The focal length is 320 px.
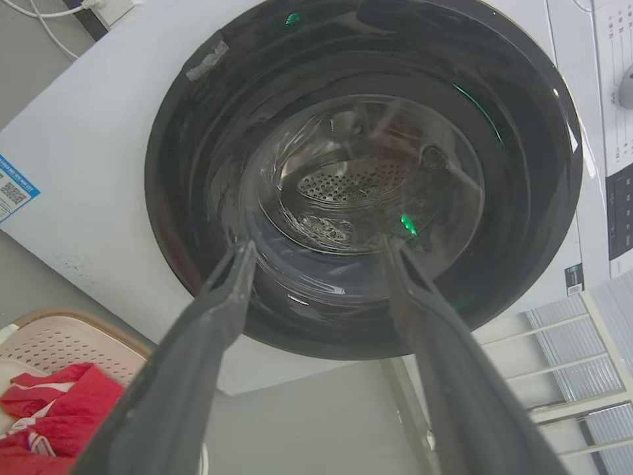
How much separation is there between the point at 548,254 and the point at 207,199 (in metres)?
0.43

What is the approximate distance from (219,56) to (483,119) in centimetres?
27.0

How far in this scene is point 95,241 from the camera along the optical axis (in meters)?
0.48

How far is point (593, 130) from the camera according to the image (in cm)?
36.3

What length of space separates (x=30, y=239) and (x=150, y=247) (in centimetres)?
19.4

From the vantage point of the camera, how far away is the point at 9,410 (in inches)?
16.04

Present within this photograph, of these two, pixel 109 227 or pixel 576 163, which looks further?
pixel 109 227

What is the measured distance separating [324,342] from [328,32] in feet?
1.41

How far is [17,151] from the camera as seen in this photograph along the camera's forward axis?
15.93 inches

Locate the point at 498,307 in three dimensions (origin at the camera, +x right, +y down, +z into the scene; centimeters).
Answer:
(26.1, 10.0, 45.7)

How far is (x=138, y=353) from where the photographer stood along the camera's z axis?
459mm

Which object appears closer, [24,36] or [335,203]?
[335,203]

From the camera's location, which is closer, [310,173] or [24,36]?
[310,173]

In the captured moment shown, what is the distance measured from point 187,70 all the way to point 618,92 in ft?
1.53

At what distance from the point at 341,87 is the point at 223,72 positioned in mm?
115

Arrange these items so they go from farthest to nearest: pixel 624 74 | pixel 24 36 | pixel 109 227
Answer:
pixel 24 36 → pixel 109 227 → pixel 624 74

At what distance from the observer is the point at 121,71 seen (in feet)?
1.11

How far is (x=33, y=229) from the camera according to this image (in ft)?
1.57

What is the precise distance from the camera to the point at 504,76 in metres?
0.30

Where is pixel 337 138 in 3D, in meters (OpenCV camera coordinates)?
(0.027, -0.124, 0.398)

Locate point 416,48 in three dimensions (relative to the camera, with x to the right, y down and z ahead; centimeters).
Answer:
(9.2, -17.5, 28.9)

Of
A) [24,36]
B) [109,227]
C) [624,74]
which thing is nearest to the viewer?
[624,74]

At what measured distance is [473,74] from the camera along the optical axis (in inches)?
11.73
